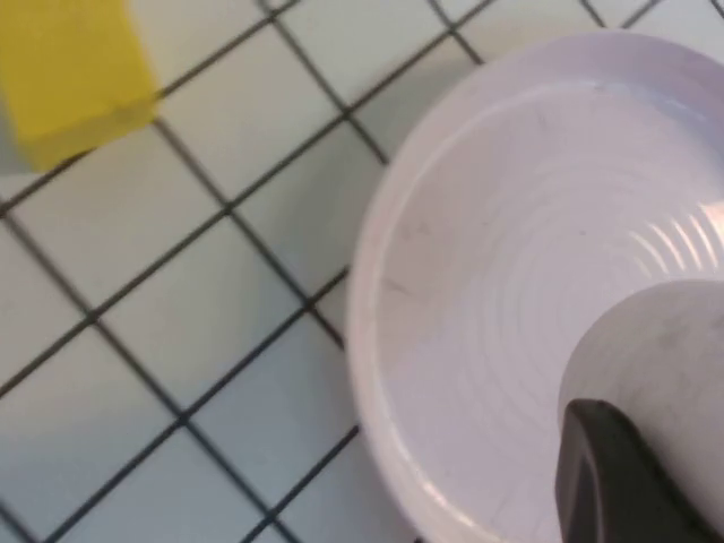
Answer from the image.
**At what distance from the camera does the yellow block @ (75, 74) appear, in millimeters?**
approx. 212 mm

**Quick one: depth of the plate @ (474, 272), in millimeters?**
approx. 260 mm

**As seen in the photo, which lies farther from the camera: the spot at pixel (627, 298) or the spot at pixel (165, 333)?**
the spot at pixel (627, 298)

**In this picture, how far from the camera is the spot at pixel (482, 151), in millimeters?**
approx. 264 mm

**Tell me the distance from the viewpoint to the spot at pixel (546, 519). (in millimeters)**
approx. 257 mm

